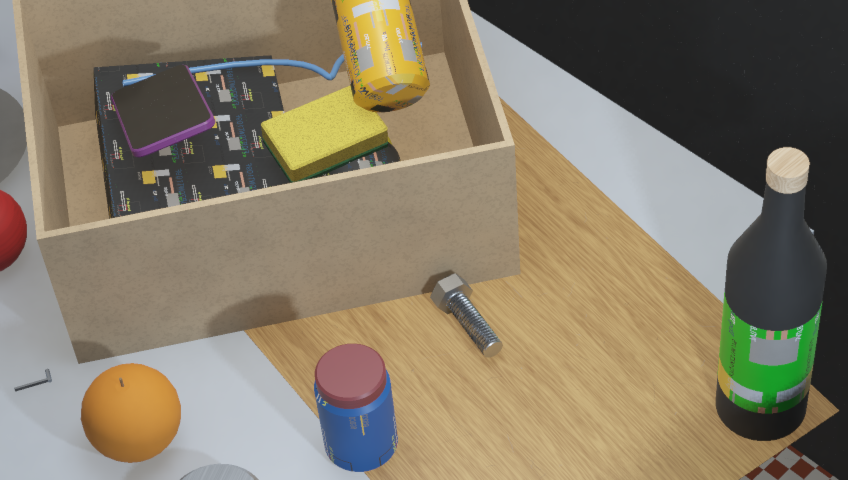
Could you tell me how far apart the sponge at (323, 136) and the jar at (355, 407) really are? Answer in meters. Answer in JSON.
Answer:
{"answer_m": 0.28}
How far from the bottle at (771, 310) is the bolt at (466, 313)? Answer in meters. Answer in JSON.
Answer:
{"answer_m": 0.31}
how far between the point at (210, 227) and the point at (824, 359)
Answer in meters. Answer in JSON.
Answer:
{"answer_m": 1.06}
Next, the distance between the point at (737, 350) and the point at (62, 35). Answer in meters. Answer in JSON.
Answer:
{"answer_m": 0.70}
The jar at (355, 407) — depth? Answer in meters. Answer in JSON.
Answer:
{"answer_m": 1.55}
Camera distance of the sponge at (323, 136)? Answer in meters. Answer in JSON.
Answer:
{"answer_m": 1.71}
